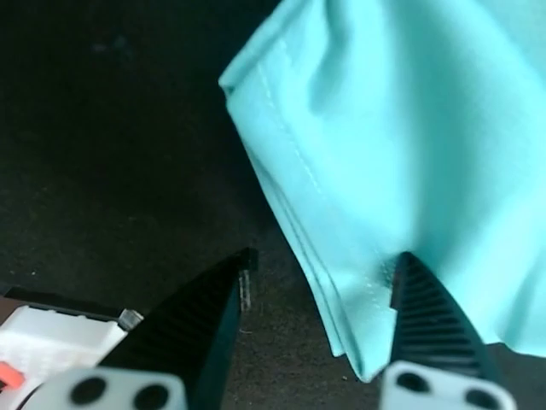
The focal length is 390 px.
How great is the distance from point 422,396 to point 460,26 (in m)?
0.083

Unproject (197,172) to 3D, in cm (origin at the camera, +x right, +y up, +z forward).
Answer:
(-2.4, 0.9, 13.0)

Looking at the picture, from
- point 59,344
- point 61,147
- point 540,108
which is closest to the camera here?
point 540,108

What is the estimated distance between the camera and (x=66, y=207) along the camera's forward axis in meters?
0.147

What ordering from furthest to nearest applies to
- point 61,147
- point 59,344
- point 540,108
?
point 59,344 → point 61,147 → point 540,108

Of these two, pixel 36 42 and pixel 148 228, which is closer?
pixel 36 42

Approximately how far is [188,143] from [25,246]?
94 mm

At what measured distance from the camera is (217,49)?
0.105m

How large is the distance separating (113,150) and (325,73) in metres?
0.073

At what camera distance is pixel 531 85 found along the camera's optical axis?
9.8cm

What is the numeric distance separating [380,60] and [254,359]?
144 millimetres

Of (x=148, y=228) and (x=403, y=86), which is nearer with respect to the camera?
(x=403, y=86)

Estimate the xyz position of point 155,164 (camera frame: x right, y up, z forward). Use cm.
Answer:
(-3.8, 1.2, 13.0)

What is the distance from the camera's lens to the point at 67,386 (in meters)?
0.073

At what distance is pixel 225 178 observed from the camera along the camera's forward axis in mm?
130

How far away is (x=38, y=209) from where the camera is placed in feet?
0.490

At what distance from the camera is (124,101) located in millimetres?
118

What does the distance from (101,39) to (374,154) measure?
0.282 ft

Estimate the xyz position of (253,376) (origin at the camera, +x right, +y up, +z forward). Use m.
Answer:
(-0.007, -0.088, 0.194)

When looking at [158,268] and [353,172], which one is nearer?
[353,172]

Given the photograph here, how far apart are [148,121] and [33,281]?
107mm

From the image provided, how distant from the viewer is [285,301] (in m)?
0.159

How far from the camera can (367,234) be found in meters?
0.134
